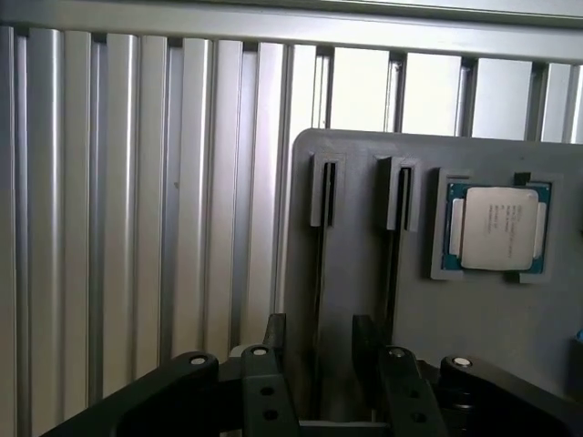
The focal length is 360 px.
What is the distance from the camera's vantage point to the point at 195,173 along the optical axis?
195 mm

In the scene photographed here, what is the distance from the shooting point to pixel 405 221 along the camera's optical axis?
0.17m

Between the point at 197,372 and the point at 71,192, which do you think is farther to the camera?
the point at 71,192

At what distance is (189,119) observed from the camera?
0.19 metres

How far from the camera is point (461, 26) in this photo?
0.647ft

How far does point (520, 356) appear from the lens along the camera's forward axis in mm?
200

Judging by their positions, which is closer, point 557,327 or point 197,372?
point 197,372

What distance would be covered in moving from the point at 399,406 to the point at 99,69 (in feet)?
0.69

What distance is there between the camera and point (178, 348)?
0.660ft

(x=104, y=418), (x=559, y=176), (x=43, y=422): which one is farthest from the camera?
(x=43, y=422)

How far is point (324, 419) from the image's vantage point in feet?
0.66

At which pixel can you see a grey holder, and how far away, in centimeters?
(355, 237), 19.2 centimeters

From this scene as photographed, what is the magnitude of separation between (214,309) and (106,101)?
128 mm

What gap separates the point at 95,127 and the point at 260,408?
0.587 ft

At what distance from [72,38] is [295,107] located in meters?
0.12

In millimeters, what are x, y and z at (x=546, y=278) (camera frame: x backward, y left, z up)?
(-186, -134, -29)

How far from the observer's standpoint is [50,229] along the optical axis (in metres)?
0.20

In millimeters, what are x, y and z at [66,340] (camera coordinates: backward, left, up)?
(-199, 126, -66)

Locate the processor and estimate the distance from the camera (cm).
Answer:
(496, 228), 18.0 cm
